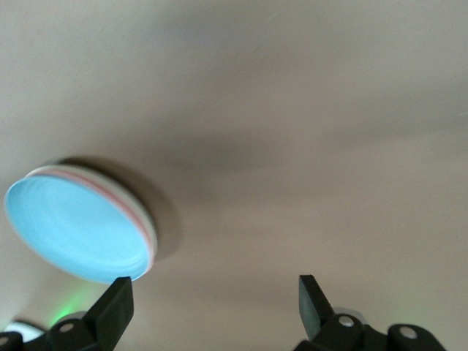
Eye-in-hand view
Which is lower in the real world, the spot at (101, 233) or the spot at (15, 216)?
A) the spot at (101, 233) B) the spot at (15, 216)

A

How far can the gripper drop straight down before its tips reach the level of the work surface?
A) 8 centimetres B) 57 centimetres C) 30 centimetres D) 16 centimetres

D

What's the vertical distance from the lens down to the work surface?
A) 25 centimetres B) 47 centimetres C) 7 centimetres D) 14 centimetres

A

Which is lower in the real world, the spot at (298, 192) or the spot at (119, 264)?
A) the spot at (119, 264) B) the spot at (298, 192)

B

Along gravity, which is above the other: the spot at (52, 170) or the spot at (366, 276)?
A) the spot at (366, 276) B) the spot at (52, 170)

B

